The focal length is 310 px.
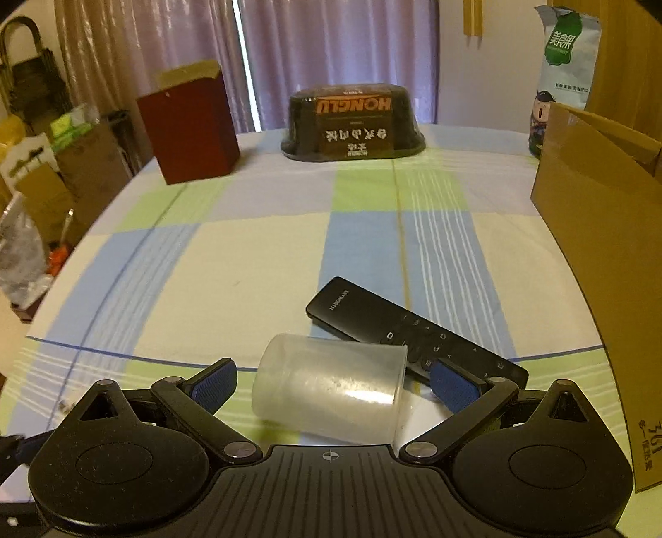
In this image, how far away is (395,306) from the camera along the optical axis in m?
0.202

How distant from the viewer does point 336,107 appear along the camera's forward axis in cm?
34.7

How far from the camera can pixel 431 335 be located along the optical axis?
0.185 m

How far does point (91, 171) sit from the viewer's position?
802 millimetres

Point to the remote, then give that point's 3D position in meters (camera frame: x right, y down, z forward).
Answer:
(414,331), at (0.052, 0.028, 0.188)

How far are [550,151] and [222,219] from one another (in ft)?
1.192

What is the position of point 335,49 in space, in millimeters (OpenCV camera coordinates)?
(18, -986, 1015)

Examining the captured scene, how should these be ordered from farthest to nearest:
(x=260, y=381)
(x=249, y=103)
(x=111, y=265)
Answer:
(x=249, y=103) → (x=111, y=265) → (x=260, y=381)

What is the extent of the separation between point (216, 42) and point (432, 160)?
3.962 feet

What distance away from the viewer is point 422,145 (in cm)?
40.2

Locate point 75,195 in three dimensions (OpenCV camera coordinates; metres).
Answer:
(-0.839, -0.298, 0.722)

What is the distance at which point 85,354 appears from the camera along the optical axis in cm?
20.7

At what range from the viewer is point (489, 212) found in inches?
11.50

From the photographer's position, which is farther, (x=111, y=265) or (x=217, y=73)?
(x=217, y=73)

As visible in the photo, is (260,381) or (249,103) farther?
(249,103)

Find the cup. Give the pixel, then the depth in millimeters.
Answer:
(331,389), 140 millimeters

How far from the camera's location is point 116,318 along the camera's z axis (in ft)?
0.768

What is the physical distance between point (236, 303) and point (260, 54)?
1288 mm

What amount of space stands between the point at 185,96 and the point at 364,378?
374 mm
